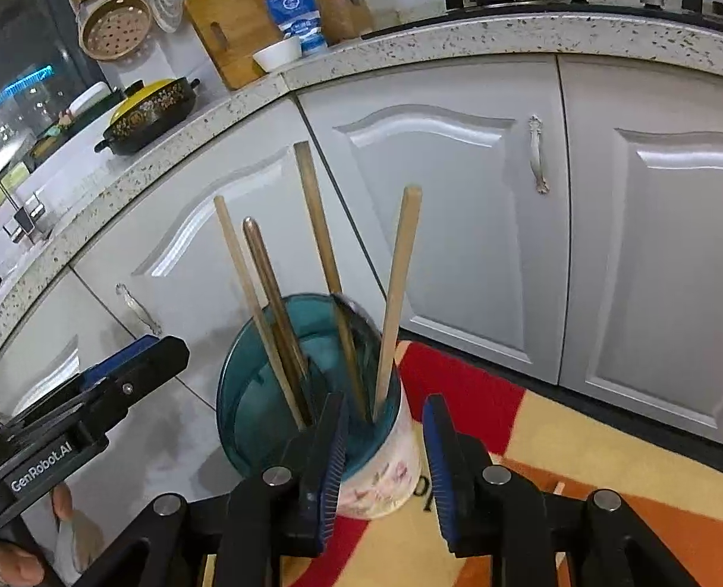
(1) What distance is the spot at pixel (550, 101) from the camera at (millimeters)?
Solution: 333 mm
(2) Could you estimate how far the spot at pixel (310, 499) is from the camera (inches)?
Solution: 3 in
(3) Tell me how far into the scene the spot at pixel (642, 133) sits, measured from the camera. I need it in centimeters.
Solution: 28 cm
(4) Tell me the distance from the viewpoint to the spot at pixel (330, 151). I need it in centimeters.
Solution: 65 cm
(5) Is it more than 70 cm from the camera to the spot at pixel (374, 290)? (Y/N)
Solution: Y
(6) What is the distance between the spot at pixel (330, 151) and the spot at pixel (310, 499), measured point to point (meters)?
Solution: 0.66 m
